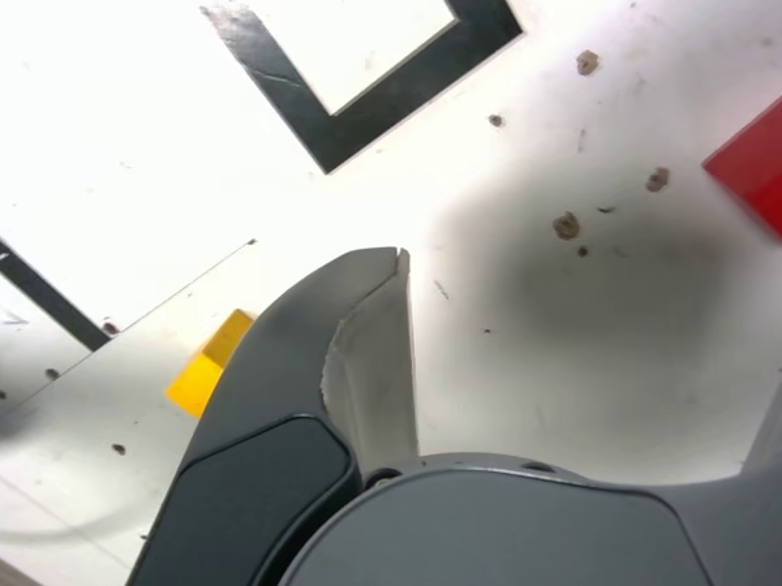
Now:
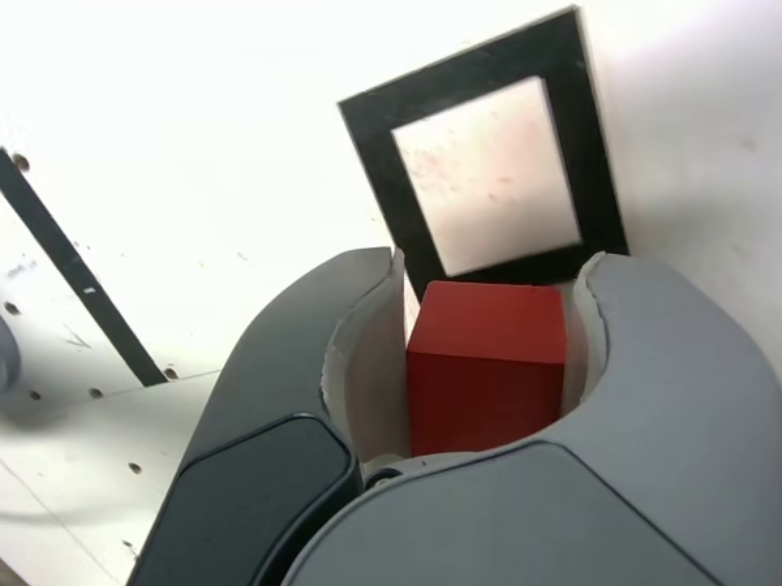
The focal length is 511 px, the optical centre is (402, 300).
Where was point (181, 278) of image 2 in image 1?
[79, 211]
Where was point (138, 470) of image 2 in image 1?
[123, 451]
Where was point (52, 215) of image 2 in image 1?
out of view
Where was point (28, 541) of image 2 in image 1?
[57, 559]
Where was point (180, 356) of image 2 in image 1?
[112, 305]
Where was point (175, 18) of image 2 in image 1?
out of view
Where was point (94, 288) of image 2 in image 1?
[6, 253]
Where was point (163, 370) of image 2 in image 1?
[102, 327]
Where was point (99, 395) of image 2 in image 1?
[56, 375]
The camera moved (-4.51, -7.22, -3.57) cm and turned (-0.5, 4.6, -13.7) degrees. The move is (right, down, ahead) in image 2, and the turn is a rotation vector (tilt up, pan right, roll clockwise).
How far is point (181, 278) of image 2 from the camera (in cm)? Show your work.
In image 1: (79, 211)
Lens distortion: small
Without the rotation = (79, 211) rotated by (0.5, -4.6, 13.7) degrees = (51, 118)
Parallax in y = 118 - 278 = -160 px
Pixels from centre = 118 - 300 = -182 px
Depth = (focal length · move down - pixels from centre · move ahead) / parallax = (511 · (-7.22) - (-182) · (-3.57)) / (-160) = (-3689.42 - 649.74) / (-160) = -4339.16 / (-160) = 27.1 cm
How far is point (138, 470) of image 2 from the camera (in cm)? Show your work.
In image 1: (123, 451)
Lens distortion: small
Without the rotation = (123, 451) rotated by (0.5, -4.6, 13.7) degrees = (39, 375)
Parallax in x = 39 - 138 = -99 px
Pixels from centre = 39 - 402 = -363 px
Depth = (focal length · move right - pixels from centre · move ahead) / parallax = (511 · (-4.51) - (-363) · (-3.57)) / (-99) = (-2304.61 - 1295.91) / (-99) = -3600.52 / (-99) = 36.4 cm
